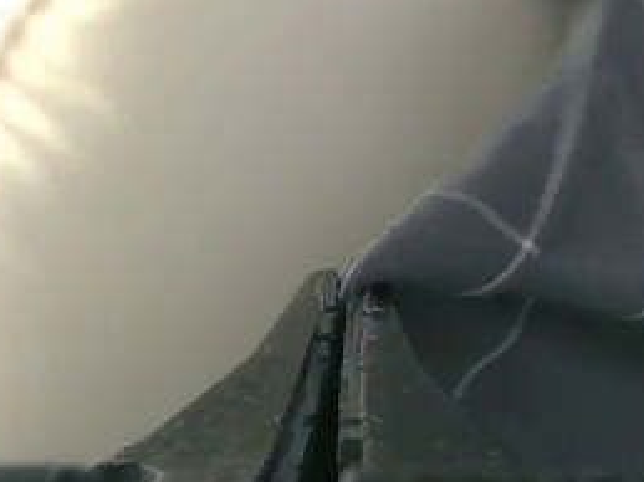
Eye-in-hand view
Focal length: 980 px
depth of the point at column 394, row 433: 3.3 inches
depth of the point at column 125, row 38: 6.9 inches
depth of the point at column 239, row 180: 6.9 inches
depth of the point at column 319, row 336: 4.4 inches
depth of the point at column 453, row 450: 3.2 inches
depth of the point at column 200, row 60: 6.9 inches
